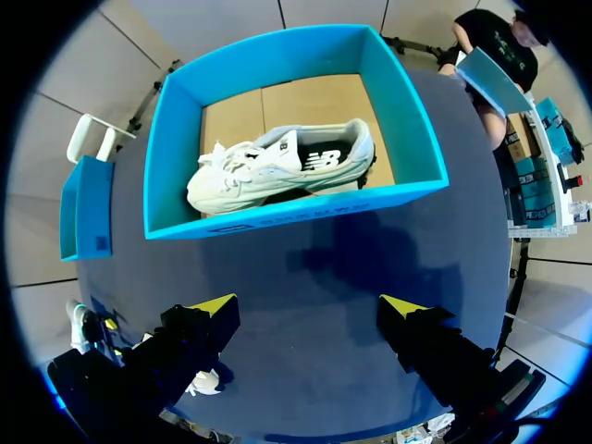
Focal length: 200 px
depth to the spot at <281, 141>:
21 cm
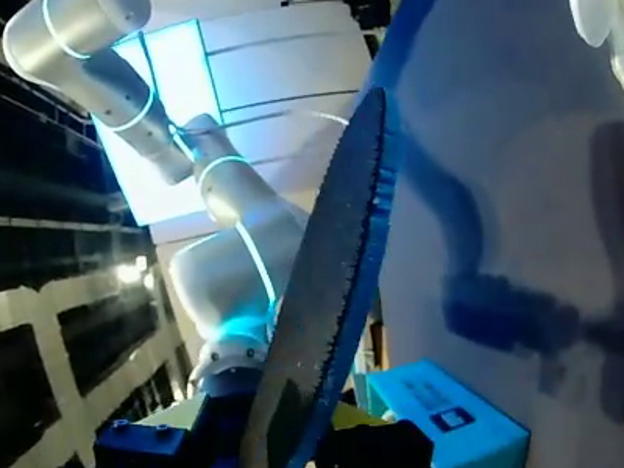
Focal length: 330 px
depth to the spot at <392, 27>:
51 cm
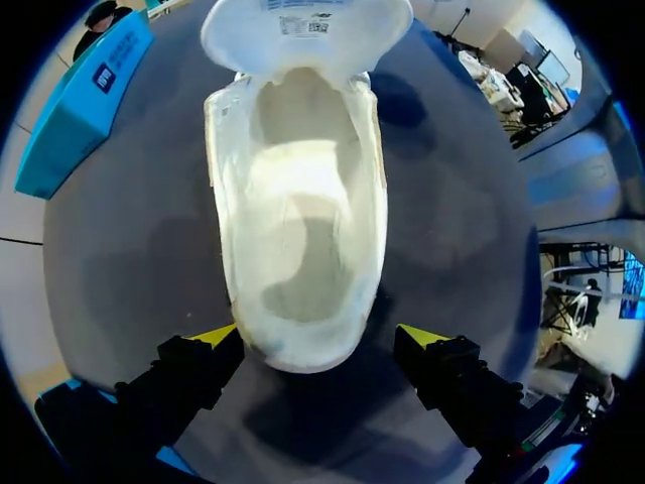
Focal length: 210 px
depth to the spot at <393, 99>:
20 cm
